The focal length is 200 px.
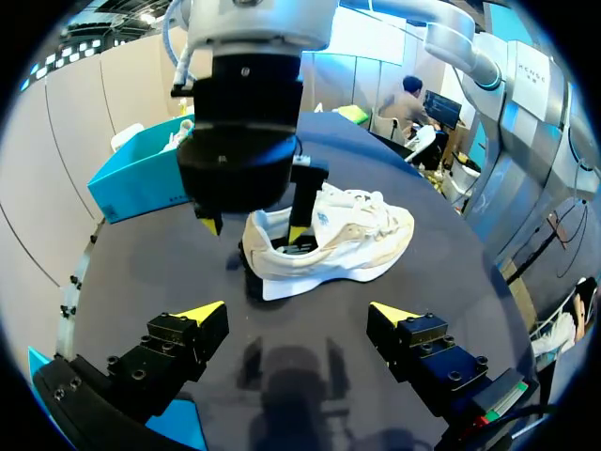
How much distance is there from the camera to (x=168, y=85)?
60.76 inches

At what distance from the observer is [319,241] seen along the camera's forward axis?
22.5 cm

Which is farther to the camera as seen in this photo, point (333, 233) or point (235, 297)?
point (235, 297)

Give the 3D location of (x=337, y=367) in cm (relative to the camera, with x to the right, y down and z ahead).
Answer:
(4.9, 17.4, 20.4)

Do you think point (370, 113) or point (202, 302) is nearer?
point (202, 302)

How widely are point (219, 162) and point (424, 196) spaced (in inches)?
20.59

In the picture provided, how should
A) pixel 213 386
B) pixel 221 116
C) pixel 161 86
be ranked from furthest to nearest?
pixel 161 86, pixel 213 386, pixel 221 116

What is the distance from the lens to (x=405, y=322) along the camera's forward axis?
6.7 centimetres

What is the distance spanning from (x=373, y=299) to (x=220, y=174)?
271 mm

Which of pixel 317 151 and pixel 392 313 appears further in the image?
pixel 317 151

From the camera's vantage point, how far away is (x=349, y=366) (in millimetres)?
204

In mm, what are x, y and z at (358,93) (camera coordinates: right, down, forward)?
(679, -1554, 1793)

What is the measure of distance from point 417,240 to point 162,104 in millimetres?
2838

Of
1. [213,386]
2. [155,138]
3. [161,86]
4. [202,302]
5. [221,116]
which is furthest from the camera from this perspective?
[161,86]

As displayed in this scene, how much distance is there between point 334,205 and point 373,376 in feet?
0.782

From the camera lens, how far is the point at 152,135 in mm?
539

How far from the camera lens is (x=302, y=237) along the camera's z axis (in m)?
0.293

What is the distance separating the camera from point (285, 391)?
18.3 centimetres

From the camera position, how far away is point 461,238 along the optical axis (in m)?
0.349

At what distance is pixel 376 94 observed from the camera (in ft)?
5.723

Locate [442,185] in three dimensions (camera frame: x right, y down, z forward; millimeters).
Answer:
(1666, -517, 1810)

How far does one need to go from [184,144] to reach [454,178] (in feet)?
7.583

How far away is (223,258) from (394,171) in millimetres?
512
